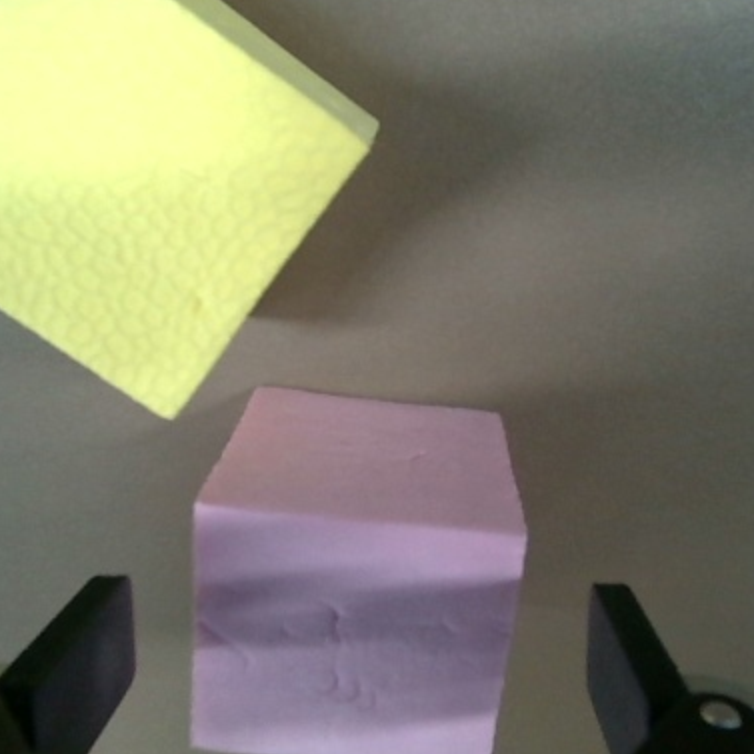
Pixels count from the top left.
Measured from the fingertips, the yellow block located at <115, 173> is 0.103 meters away.
